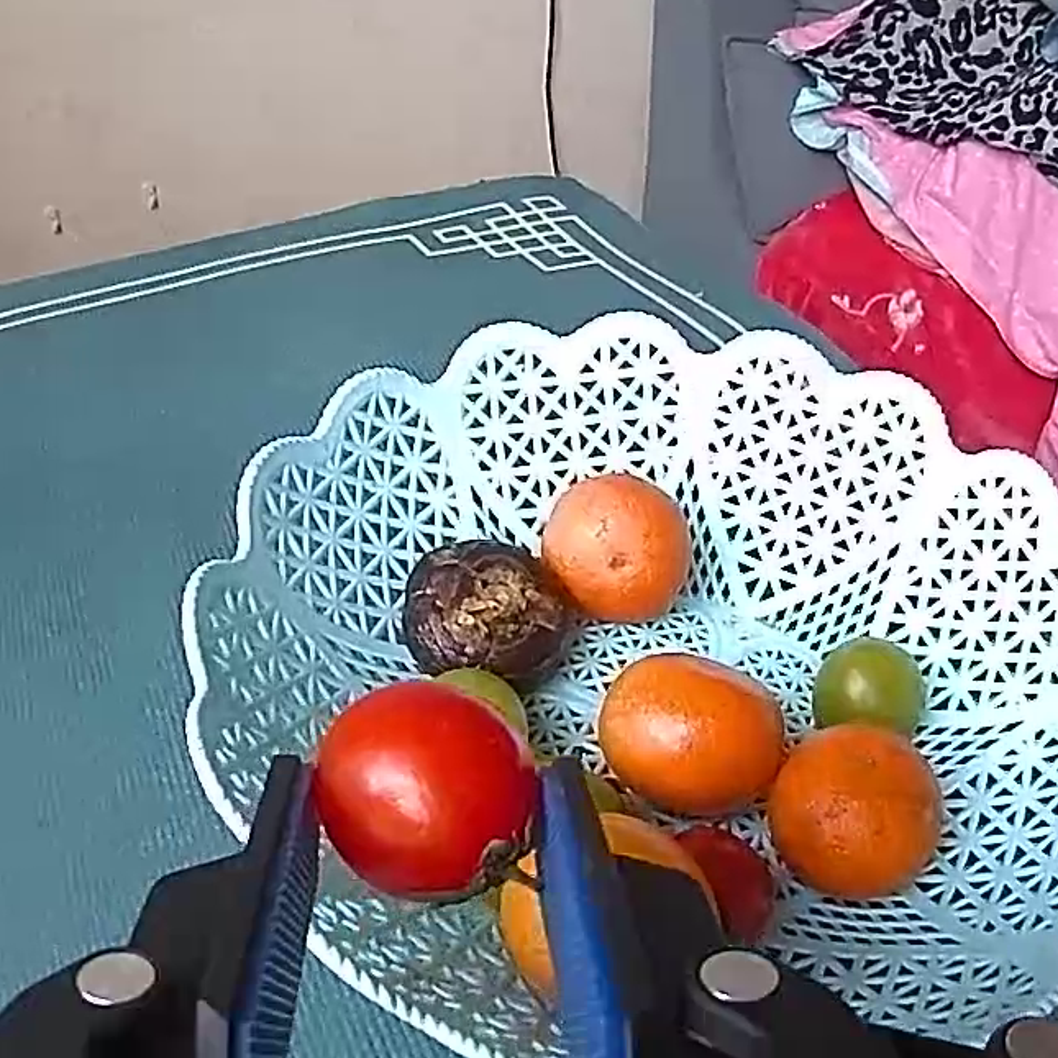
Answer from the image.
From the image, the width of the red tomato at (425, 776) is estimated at 24 millimetres.
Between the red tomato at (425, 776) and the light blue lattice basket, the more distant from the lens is the light blue lattice basket.
